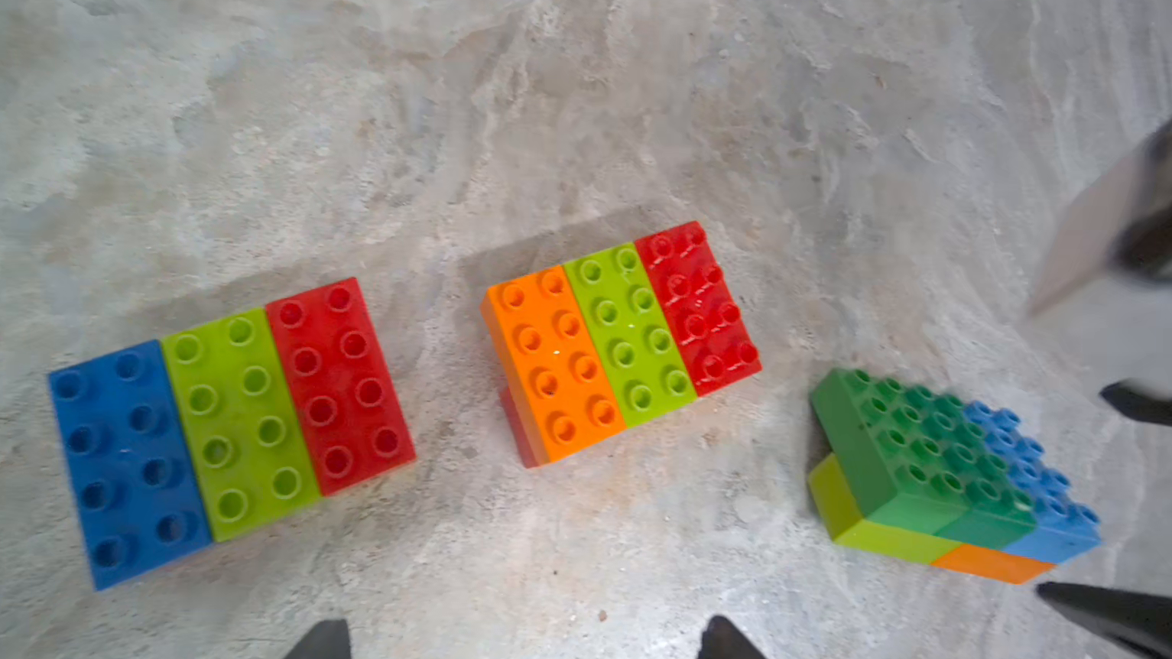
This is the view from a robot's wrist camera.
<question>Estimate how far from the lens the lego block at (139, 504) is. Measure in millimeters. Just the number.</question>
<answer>149</answer>
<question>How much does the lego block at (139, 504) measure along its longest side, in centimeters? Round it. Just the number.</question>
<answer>6</answer>
